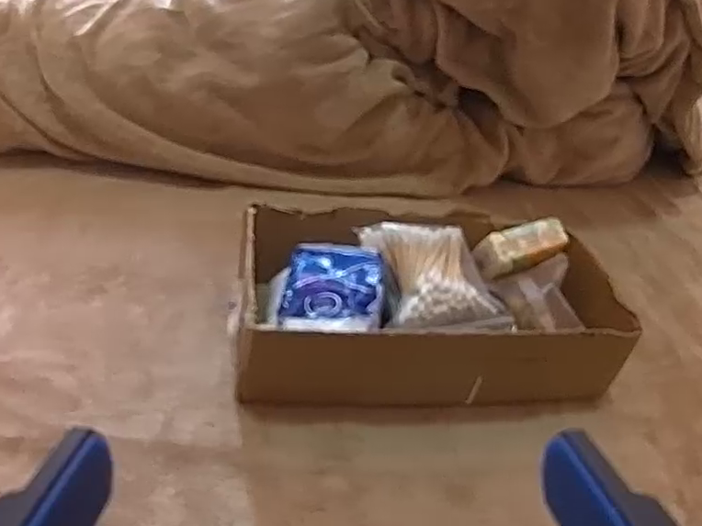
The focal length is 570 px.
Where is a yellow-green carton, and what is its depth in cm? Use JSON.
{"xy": [520, 245], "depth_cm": 36.3}
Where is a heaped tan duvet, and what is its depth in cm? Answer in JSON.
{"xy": [281, 60], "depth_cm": 48.8}
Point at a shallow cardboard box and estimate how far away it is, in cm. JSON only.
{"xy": [417, 367], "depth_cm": 31.5}
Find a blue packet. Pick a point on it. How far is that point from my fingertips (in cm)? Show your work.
Where the fingertips would meet: at (320, 432), depth ≈ 13.1 cm
Blue packet: at (330, 289), depth ≈ 32.9 cm
Forward = object depth - fingertip depth = 32.9 - 13.1 = 19.8 cm
Right of the fingertips ≈ 0.5 cm
Down from the fingertips ≈ -3.2 cm
Straight-line distance = √(forward² + right² + down²) = √(19.8² + 0.5² + (-3.2)²) = 20.1 cm
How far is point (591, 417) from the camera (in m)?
0.35
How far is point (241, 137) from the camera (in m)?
0.52
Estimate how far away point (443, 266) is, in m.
0.34
